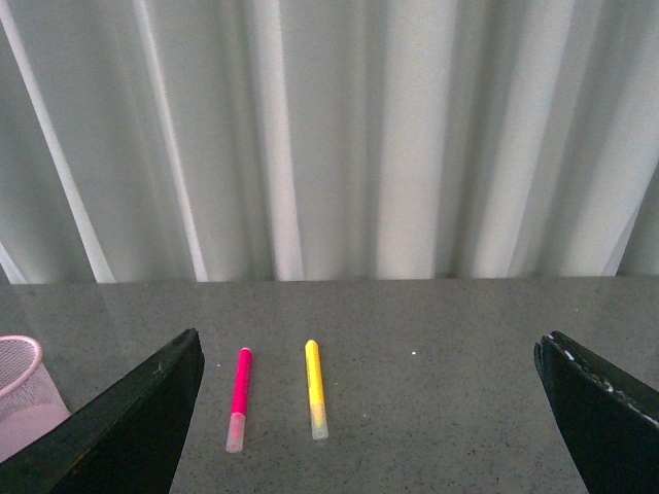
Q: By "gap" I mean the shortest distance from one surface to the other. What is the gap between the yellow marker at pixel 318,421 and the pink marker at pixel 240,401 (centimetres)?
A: ~6.4 cm
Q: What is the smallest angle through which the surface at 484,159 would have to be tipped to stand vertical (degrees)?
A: ~3°
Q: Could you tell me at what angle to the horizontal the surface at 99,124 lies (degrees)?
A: ~87°
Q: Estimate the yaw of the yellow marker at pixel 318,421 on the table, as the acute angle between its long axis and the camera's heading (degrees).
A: ~5°
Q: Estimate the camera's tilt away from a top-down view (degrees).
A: ~62°
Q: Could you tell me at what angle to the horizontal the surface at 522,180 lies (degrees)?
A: ~85°
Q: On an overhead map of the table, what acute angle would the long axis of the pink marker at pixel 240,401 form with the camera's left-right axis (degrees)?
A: ~85°
